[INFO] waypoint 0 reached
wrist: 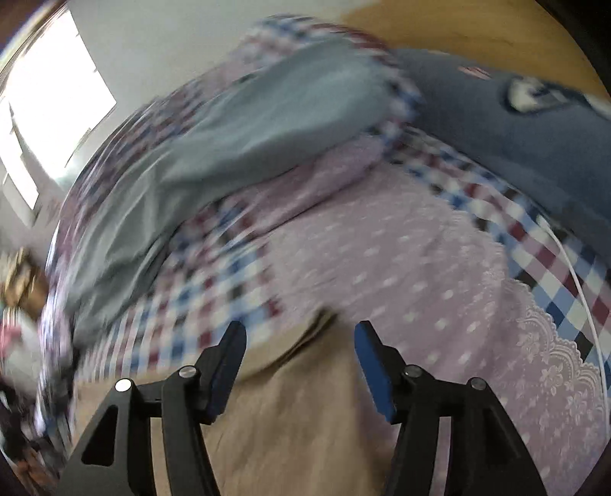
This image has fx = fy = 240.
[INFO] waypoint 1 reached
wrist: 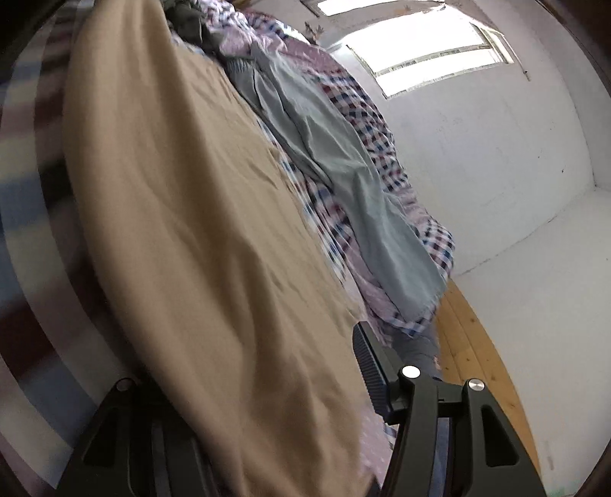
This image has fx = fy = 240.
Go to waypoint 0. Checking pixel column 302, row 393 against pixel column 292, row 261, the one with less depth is pixel column 302, row 393.
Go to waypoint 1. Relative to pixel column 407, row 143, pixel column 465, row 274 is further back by 19.2 centimetres.
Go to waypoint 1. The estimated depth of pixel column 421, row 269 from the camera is 64.3 centimetres.
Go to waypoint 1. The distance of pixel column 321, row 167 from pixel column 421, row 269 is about 41.5 centimetres.
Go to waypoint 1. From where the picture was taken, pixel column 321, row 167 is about 57.2 centimetres away.
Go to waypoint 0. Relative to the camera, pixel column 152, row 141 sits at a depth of 48.1 centimetres.
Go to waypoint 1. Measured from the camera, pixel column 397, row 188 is 84.3 centimetres away.
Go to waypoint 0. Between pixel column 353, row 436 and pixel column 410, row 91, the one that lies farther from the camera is pixel column 410, row 91.
